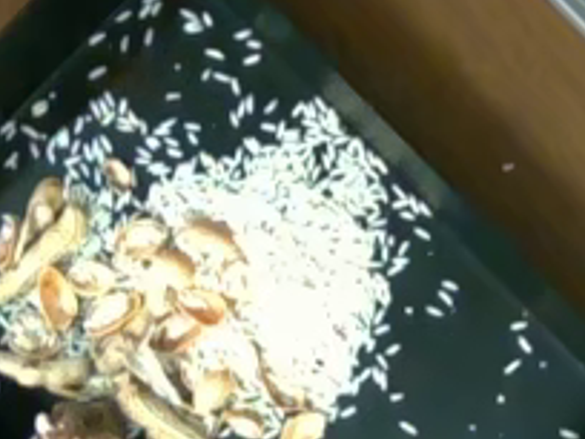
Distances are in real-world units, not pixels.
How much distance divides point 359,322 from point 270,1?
0.122 m

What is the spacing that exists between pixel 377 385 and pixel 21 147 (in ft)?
0.517

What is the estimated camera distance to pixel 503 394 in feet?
1.104

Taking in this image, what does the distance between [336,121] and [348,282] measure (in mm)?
58

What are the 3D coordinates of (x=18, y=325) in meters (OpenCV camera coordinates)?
(-0.101, 0.039, 0.347)

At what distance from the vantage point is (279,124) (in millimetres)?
340

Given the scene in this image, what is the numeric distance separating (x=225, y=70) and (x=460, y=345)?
0.132 meters

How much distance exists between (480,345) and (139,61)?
162 millimetres

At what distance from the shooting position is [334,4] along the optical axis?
34.0cm

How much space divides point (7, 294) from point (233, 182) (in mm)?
93

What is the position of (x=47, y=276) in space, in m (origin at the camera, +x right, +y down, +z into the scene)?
(-0.090, 0.021, 0.345)

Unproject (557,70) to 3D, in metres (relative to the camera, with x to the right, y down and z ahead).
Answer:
(0.096, -0.054, 0.334)

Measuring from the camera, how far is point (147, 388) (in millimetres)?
337

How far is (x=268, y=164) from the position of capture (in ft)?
1.118

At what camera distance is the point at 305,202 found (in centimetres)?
34.0

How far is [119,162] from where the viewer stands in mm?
345

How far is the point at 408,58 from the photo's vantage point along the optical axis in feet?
1.111

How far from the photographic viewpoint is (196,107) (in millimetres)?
342
